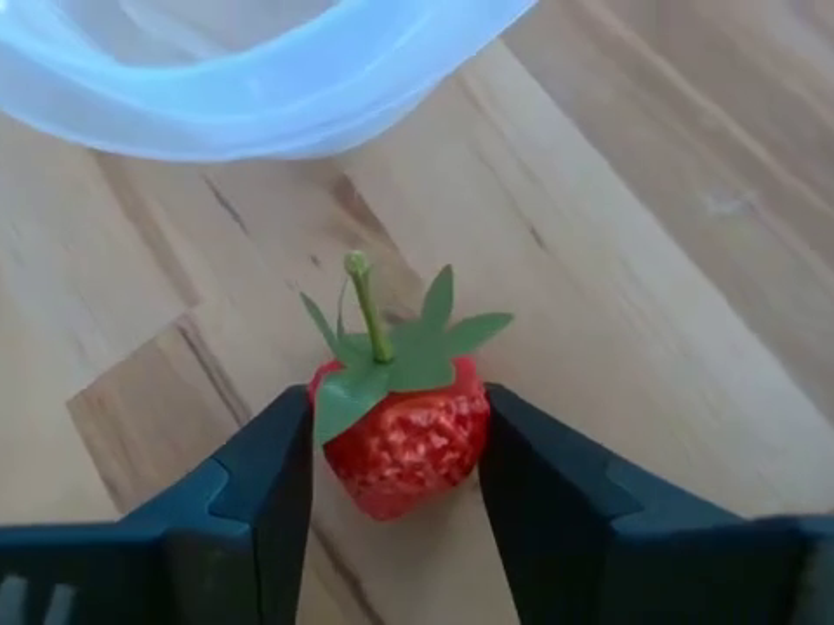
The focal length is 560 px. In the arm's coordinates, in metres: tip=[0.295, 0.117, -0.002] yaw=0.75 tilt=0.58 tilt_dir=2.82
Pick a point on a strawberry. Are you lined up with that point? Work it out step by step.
Strawberry: pixel (402, 422)
Where the gripper would land: (404, 410)
Offset right in the picture: about 0.003 m
Offset up in the picture: about -0.003 m
Picture right, in the arm's axes = (cos(yaw), sin(yaw)) = (cos(0.75), sin(0.75)) = (0.732, 0.682)
Picture up, in the arm's axes = (-sin(yaw), cos(yaw)) = (-0.682, 0.732)
Move = offset right * picture right + offset up * picture up = 0.003 * (0.732, 0.682) + (-0.003) * (-0.682, 0.732) = (0.004, 0.000) m
New position = tip + move = (0.295, 0.117) + (0.004, 0.000) = (0.299, 0.117) m
Distance to move = sqrt(0.004^2 + 0.000^2) = 0.004 m
Lined up (within 0.02 m)? 0.004 < 0.02, so yes
